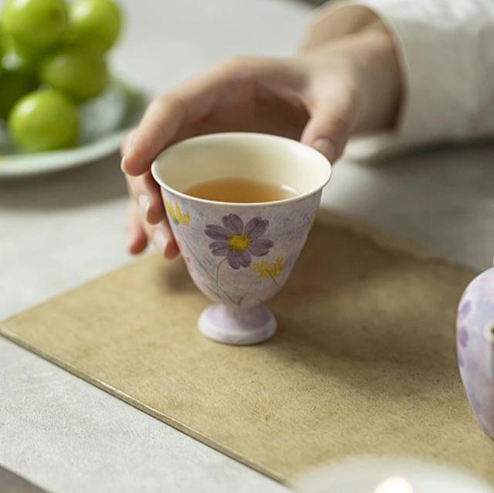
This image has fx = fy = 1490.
The object referred to as the teacup seen at (241, 230) is roughly 7.0 cm long.
The width across the green grape seen at (44, 121) works out to 2.9 cm.
Of the pair the teacup seen at (241, 230) and the green grape seen at (44, 121), the one farther out is the green grape.
